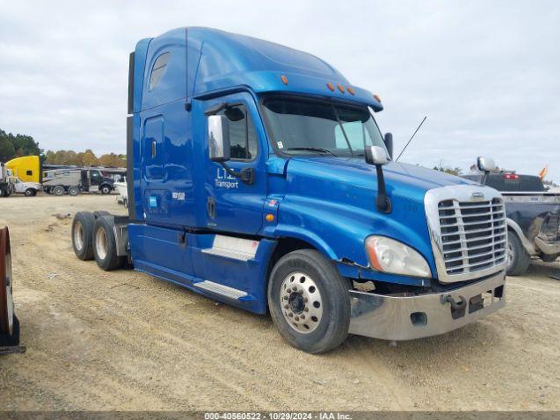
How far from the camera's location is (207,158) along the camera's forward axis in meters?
5.35

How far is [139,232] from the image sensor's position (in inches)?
270

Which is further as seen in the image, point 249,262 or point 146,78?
point 146,78

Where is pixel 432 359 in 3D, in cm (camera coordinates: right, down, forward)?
(148, 145, 432)

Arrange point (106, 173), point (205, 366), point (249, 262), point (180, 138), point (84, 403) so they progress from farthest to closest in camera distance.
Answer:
1. point (106, 173)
2. point (180, 138)
3. point (249, 262)
4. point (205, 366)
5. point (84, 403)

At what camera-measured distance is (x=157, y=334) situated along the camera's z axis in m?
4.85

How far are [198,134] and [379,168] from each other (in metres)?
2.53

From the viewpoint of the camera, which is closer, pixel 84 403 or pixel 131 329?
pixel 84 403

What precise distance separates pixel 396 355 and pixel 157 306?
3150 millimetres

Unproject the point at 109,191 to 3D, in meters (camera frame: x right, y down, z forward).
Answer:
(-16.41, -1.79, 42.83)

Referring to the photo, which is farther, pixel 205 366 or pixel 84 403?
pixel 205 366

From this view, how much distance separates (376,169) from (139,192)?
159 inches

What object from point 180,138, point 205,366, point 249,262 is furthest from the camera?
point 180,138

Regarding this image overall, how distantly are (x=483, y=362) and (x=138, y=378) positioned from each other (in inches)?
126

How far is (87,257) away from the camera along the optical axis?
28.8 feet

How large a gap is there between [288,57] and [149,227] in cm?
316

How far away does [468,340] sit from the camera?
476cm

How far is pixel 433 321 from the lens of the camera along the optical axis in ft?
12.5

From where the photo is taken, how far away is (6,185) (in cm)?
3388

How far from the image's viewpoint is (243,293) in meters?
4.96

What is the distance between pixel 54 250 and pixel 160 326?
6.23 meters

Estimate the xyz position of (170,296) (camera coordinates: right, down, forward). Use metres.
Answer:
(-1.57, 1.24, 6.37)

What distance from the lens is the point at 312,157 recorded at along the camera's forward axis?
4718 mm
